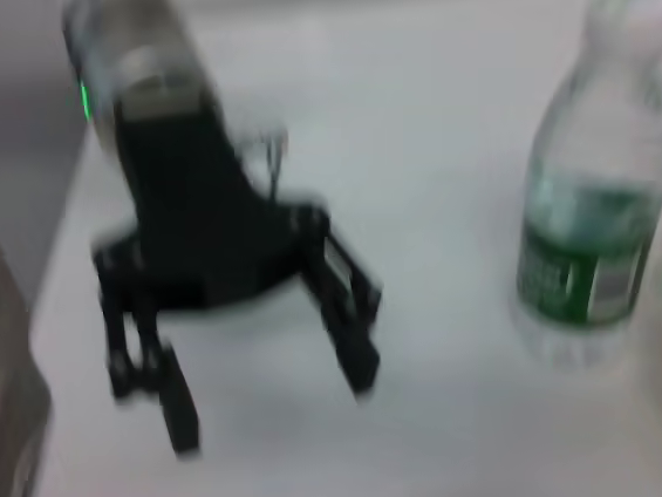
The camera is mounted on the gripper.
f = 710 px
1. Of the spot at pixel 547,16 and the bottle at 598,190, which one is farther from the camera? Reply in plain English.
Of the bottle at 598,190 and the spot at pixel 547,16, the camera is farther from the spot at pixel 547,16.
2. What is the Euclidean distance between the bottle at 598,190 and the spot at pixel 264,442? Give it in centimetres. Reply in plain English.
The estimated distance from the spot at pixel 264,442 to the bottle at 598,190 is 19.6 cm.
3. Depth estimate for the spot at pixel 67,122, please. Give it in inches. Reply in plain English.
The camera is separated from the spot at pixel 67,122 by 30.3 in.
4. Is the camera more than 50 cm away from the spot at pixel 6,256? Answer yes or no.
yes
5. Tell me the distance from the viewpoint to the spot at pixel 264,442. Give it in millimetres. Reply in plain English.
The estimated depth of the spot at pixel 264,442 from the camera is 353 mm.
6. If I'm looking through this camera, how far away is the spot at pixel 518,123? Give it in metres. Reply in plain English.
The spot at pixel 518,123 lies at roughly 0.530 m from the camera.
